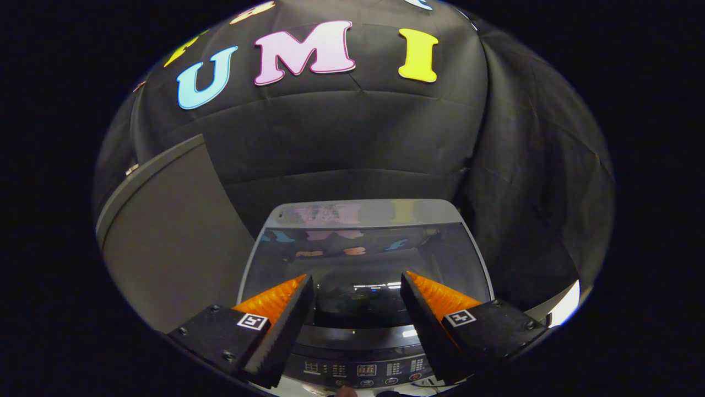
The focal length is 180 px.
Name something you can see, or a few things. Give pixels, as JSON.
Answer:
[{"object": "control panel", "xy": [363, 369]}, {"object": "large grey panel", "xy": [171, 242]}, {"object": "top-loading washing machine", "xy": [363, 215]}]

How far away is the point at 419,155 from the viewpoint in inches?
25.65

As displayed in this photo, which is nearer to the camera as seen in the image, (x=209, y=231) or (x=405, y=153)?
(x=209, y=231)

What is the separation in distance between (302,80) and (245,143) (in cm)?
33.0

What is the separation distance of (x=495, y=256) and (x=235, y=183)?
1194 millimetres

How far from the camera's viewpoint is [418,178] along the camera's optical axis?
0.728 metres

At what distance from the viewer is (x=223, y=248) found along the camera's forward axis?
0.725 feet

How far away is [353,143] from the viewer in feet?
1.984

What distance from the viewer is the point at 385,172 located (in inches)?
27.54

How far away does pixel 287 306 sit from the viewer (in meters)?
0.092

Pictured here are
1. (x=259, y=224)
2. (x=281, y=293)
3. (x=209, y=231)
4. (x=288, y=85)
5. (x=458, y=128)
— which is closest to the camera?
(x=281, y=293)

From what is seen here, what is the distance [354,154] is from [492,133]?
579 millimetres

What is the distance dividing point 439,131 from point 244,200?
0.896 meters

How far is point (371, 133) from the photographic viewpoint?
58.2 centimetres

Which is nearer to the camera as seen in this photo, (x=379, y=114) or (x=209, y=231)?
(x=209, y=231)

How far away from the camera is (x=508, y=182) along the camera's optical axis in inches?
19.81

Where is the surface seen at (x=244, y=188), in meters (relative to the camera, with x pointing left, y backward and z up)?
(0.485, -0.677, 0.086)

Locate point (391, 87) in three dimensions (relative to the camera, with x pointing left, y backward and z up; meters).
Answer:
(-0.119, -0.466, 0.449)
